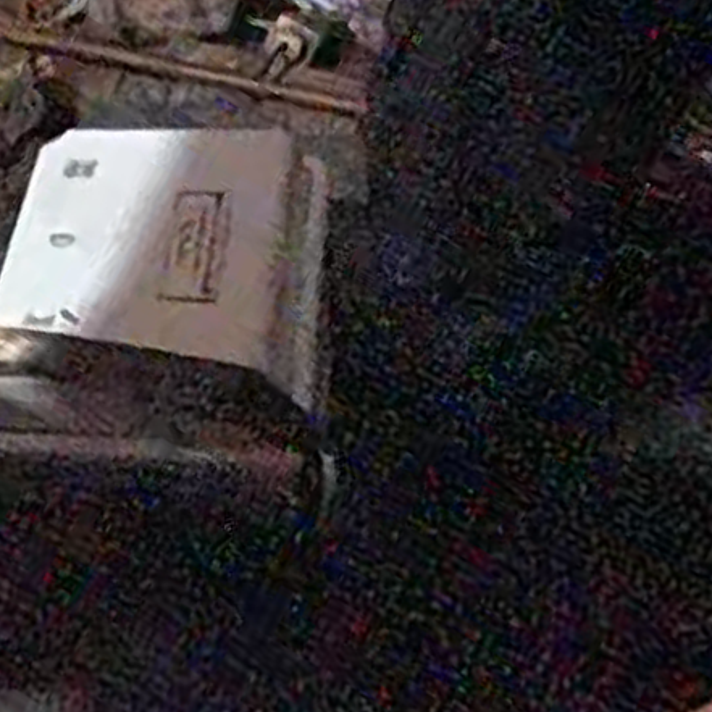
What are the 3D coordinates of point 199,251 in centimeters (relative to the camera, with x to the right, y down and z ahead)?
(-5.0, -3.3, 36.9)

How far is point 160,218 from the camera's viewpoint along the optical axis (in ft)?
1.24

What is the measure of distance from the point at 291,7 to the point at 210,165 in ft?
3.16

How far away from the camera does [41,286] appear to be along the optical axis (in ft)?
1.19

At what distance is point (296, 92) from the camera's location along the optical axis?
4.209ft

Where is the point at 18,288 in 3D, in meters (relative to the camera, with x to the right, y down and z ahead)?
(-0.106, -0.021, 0.362)

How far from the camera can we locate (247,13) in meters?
1.29

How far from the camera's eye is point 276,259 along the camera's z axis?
0.37 meters

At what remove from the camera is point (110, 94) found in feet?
4.16

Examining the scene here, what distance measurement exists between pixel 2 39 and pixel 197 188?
41.17 inches

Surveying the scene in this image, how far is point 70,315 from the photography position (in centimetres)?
35.4

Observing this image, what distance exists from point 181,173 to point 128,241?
3.1 centimetres

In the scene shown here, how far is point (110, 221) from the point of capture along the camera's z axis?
1.242ft

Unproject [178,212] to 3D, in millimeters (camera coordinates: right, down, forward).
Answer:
(-58, -46, 377)

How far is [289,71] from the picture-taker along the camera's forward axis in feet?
4.22

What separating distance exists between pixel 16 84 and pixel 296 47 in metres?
0.33

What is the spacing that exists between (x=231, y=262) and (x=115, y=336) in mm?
44
